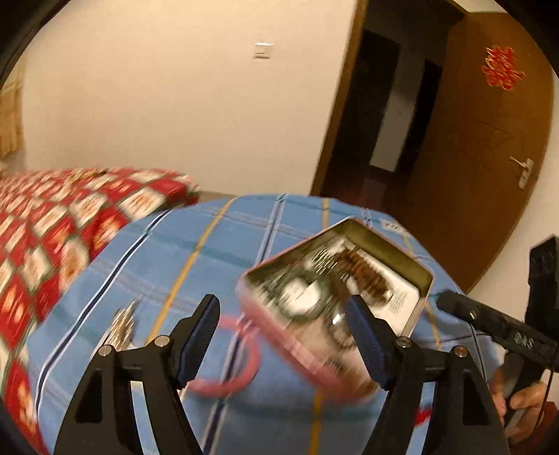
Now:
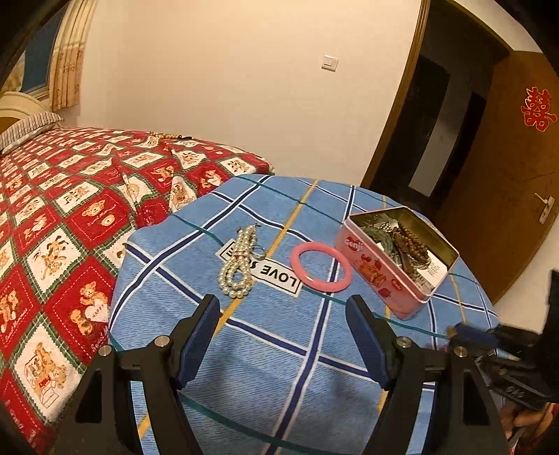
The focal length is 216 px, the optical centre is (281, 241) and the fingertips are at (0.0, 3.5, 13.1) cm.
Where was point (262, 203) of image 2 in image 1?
[146, 264]
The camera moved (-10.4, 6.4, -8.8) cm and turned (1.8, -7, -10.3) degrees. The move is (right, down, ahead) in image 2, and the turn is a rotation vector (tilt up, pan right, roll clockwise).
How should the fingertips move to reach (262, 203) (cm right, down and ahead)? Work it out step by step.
Same point in image 1: (146, 264)
Lens distortion: too large to triangulate
Estimated depth ≈ 31.8 cm
Right of the camera = (x − centre x) × depth ÷ focal length = (262 − 281) × 31.8 ÷ 216 = -2.8 cm
Down from the camera = (y − centre y) × depth ÷ focal length = (203 − 241) × 31.8 ÷ 216 = -5.6 cm
From the fingertips = (right, down, depth) − fingertips = (-2.8, -5.6, 31.8) − (0.0, 3.5, 13.1) = (-2.8, -9.1, 18.7) cm
Between the fingers? no
